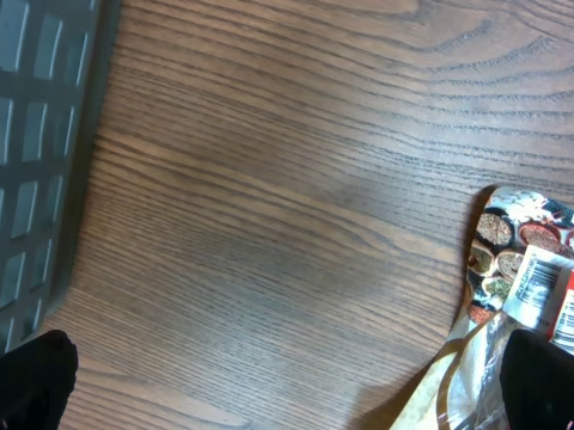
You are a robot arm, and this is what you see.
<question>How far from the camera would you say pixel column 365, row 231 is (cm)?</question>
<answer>~23.7 centimeters</answer>
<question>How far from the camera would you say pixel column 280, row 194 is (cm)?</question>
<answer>~23.8 centimeters</answer>
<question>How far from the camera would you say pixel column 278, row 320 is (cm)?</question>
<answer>~25.3 centimeters</answer>
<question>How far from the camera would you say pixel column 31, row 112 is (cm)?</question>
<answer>~16.6 centimeters</answer>
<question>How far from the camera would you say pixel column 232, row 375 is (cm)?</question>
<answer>~26.3 centimeters</answer>
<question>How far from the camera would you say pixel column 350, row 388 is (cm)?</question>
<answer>~25.6 centimeters</answer>
